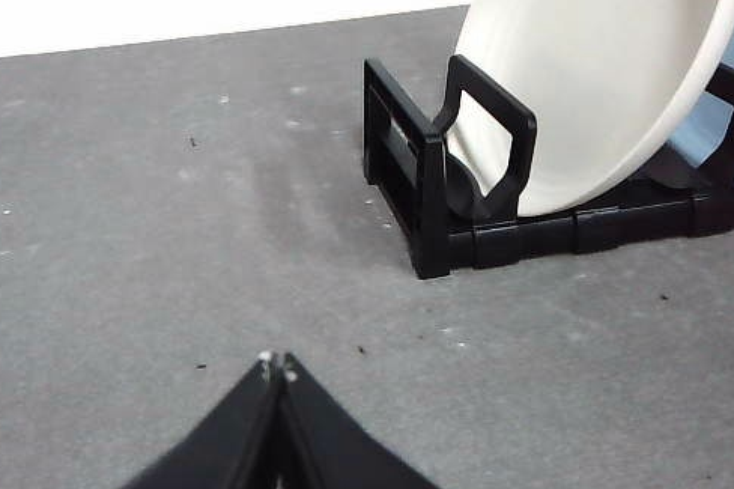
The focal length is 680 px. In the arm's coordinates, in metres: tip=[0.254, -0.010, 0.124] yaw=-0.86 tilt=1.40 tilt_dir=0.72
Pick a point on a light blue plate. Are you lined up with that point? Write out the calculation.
Light blue plate: pixel (698, 136)
Where the gripper would land if lowered straight down: below the picture
Gap right in the picture ≈ 0.245 m
Gap up in the picture ≈ 0.283 m
Picture right, in the arm's axes = (cos(yaw), sin(yaw)) = (cos(-0.86), sin(-0.86)) = (0.652, -0.758)
Picture up, in the arm's axes = (-sin(yaw), cos(yaw)) = (0.758, 0.652)
Move = gap right × picture right + gap up × picture up = 0.245 × (0.652, -0.758) + 0.283 × (0.758, 0.652) = (0.374, -0.001) m
Target = tip + move = (0.254, -0.010) + (0.374, -0.001) = (0.628, -0.011) m
Length of the move = √(0.374² + (-0.001)²) = 0.374 m
Lined up (within 0.02 m)? 0.374 ≥ 0.02, so no
